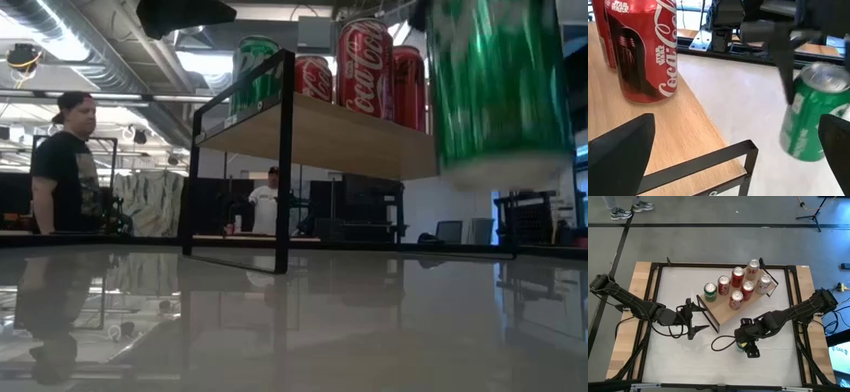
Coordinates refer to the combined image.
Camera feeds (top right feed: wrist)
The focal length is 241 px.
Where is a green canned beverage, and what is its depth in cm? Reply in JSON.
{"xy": [813, 117], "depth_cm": 27.7}
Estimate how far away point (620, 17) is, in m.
0.202
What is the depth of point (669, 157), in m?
0.207
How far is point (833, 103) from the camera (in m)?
0.258
